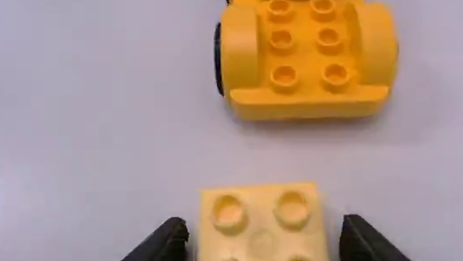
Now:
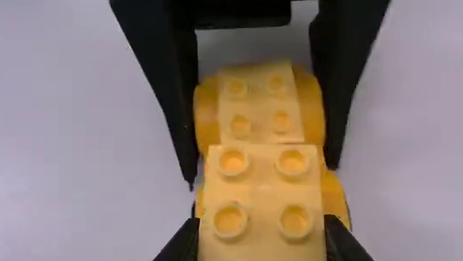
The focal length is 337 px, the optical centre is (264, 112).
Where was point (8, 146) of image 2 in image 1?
[14, 4]
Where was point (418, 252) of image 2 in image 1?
[461, 107]
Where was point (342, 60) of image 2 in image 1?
out of view
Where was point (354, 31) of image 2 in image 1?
out of view
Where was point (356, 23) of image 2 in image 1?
out of view
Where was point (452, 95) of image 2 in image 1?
out of view
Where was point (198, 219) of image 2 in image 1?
on the gripper
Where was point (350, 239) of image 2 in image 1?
on the gripper
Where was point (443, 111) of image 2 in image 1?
out of view
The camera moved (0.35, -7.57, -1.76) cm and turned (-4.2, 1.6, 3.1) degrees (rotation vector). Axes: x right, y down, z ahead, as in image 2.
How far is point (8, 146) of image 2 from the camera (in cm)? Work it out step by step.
In image 1: (14, 4)
Lens distortion: small
Without the rotation = (14, 4) rotated by (4.2, -1.6, -3.1) degrees = (-14, -12)
Disparity in y = -12 - 146 = -158 px
Pixels from centre = -12 - 112 = -124 px
Depth = (focal length * move down - pixels from centre * move ahead) / disparity = (337 * (-7.57) - (-124) * (-1.76)) / (-158) = (-2551.09 - 218.24) / (-158) = -2769.33 / (-158) = 17.5 cm
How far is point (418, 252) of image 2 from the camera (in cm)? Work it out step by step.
In image 1: (461, 107)
Lens distortion: small
Without the rotation = (461, 107) rotated by (4.2, -1.6, -3.1) degrees = (448, 72)
Disparity in y = 72 - 252 = -180 px
Pixels from centre = 72 - 112 = -40 px
Depth = (focal length * move down - pixels from centre * move ahead) / disparity = (337 * (-7.57) - (-40) * (-1.76)) / (-180) = (-2551.09 - 70.4) / (-180) = -2621.49 / (-180) = 14.6 cm
